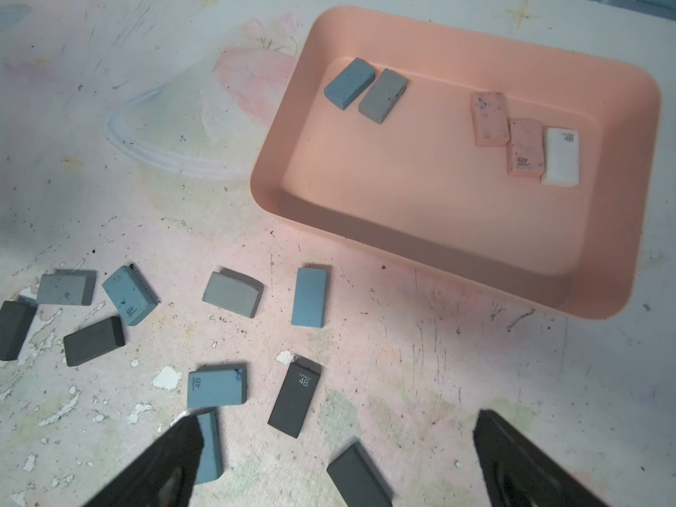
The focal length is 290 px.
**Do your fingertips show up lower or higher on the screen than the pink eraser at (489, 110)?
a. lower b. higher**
a.

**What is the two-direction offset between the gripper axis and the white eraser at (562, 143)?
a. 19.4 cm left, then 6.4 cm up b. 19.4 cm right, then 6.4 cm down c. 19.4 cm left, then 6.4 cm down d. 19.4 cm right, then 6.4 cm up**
d.

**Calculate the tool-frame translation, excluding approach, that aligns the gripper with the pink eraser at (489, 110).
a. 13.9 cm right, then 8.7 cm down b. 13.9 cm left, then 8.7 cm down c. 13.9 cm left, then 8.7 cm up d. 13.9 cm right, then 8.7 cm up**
d.

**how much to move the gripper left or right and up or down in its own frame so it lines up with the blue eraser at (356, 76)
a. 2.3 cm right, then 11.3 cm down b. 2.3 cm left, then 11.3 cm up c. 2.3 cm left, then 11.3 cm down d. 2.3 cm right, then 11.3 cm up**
d.

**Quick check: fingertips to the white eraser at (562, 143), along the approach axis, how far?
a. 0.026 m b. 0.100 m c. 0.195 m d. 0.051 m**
c.

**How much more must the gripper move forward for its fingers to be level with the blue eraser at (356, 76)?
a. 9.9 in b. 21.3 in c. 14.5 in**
a.

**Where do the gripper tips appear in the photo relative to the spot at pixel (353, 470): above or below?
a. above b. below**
a.

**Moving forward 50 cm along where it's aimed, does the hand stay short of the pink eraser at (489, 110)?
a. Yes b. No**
b.

